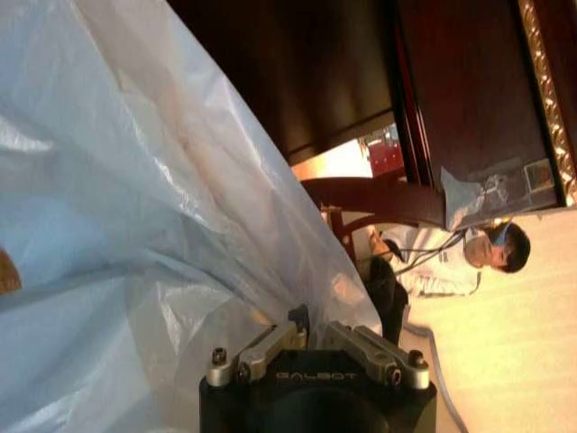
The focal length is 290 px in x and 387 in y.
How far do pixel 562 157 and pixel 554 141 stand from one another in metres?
0.02

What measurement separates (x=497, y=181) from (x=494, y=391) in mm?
2197

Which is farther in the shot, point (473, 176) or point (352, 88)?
point (352, 88)

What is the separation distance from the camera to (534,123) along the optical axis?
355 millimetres

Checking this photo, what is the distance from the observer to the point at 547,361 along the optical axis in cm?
189.4

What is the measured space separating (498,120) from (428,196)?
0.350 feet

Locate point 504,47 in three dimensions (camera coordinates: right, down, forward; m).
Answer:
(0.265, -0.162, 0.365)

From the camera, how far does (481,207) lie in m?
0.37

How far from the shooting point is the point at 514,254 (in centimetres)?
153.5

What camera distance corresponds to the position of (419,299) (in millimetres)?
1935

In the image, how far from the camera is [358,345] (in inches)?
5.92

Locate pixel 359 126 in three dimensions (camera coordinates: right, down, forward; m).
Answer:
(0.325, -0.342, 1.439)

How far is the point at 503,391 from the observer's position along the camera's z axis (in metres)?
1.98

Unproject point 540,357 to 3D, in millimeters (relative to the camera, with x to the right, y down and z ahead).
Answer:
(1592, 666, 1879)

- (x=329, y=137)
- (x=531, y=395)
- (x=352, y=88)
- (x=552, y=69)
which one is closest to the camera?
(x=552, y=69)

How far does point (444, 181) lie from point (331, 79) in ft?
2.04

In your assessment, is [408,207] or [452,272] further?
[452,272]

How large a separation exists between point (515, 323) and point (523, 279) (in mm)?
218

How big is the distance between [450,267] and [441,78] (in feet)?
5.04

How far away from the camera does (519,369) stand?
1.91m

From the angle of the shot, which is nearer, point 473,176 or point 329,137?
point 473,176

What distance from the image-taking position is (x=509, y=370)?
1.92 metres

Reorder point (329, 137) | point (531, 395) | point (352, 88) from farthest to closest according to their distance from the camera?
1. point (531, 395)
2. point (329, 137)
3. point (352, 88)
